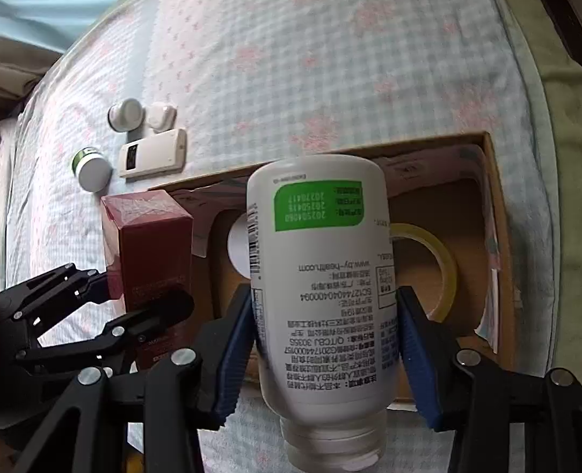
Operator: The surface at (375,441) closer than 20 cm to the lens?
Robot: yep
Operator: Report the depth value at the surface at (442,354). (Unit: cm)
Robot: Its depth is about 7.6 cm.
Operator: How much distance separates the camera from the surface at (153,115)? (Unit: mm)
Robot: It's 455 mm away.
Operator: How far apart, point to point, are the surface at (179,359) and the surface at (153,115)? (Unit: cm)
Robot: Somewhere around 47.1 cm.
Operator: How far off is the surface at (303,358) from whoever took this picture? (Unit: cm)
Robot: I'd say 9.0 cm.
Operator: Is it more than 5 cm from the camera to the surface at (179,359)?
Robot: yep
